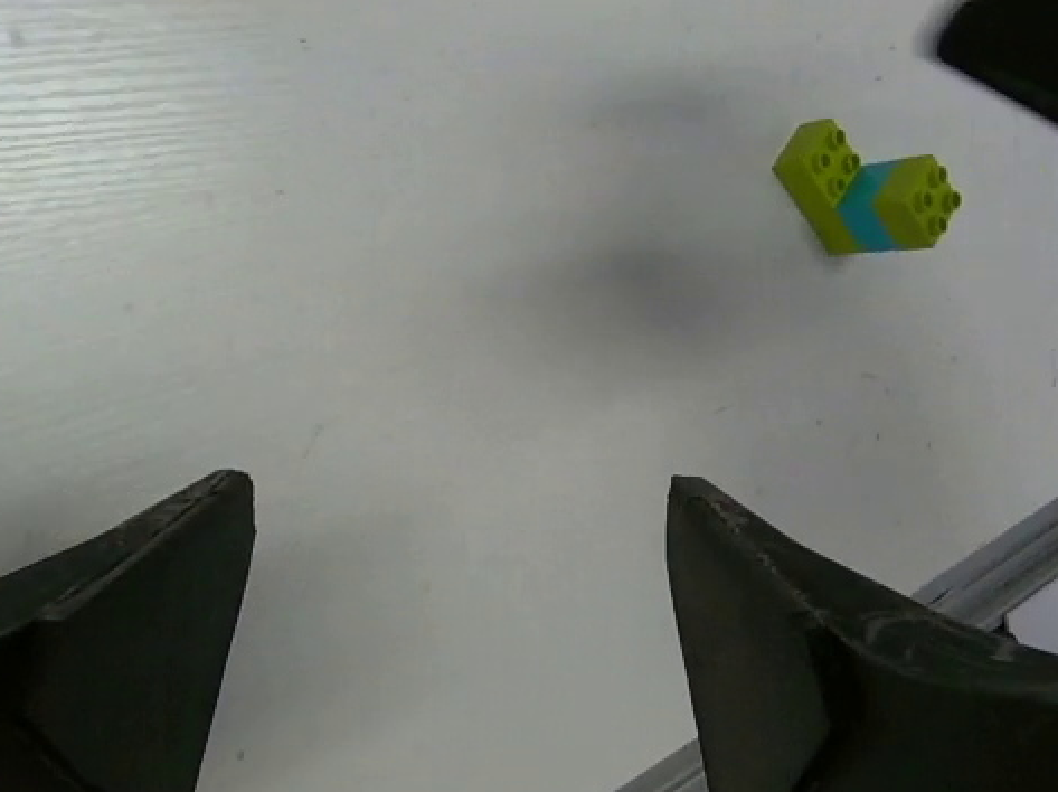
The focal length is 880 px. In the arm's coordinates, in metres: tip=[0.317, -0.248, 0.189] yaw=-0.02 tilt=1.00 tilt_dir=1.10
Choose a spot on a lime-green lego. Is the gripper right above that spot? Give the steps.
Lime-green lego: pixel (819, 164)
Where the gripper would land: (184, 435)
Gap right in the image ≈ 0.290 m
Gap up in the image ≈ 0.122 m
Image right, in the arm's axes = (cos(yaw), sin(yaw)) = (cos(-0.02), sin(-0.02)) = (1.000, -0.020)
Image up, in the arm's axes = (-sin(yaw), cos(yaw)) = (0.020, 1.000)
Move = gap right * image right + gap up * image up = 0.290 * (1.000, -0.020) + 0.122 * (0.020, 1.000) = (0.292, 0.116) m
New position = tip + move = (0.317, -0.248) + (0.292, 0.116) = (0.609, -0.132) m
Distance to move = sqrt(0.292^2 + 0.116^2) = 0.314 m
Lined up (within 0.02 m)? 0.314 >= 0.02, so no
